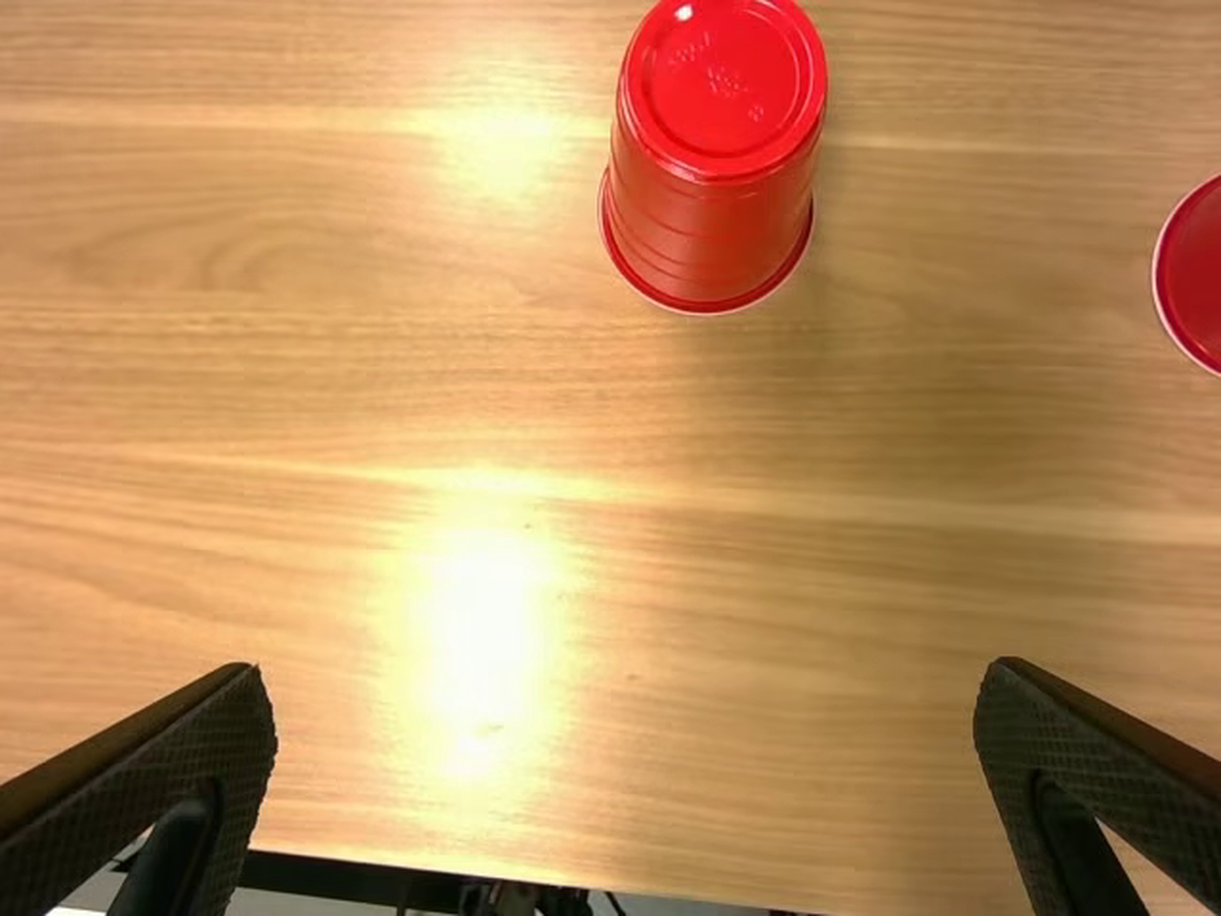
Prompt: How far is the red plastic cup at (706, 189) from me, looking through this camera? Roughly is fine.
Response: Roughly 23 cm

